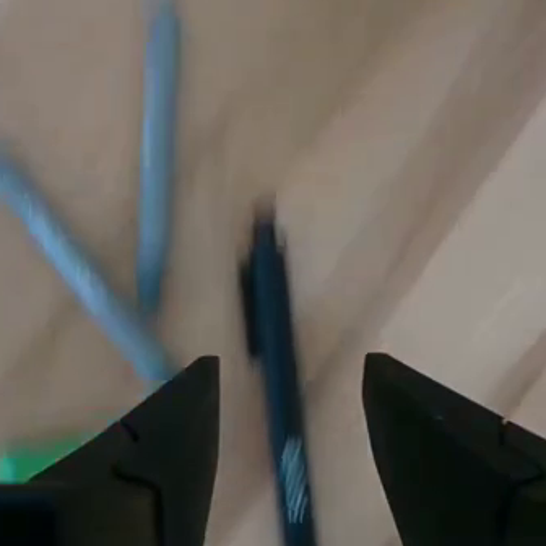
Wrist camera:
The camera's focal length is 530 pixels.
Operator: After a 9.4 millimetres push forward along its pointing axis, is the end effector still shy of the black pen at (277, 403)? Yes or no?
Robot: Yes
Operator: In the gripper's own coordinates, how far up or down is the black pen at (277, 403) from its approach axis, in mm? No need to be exact.
Robot: Down 23 millimetres
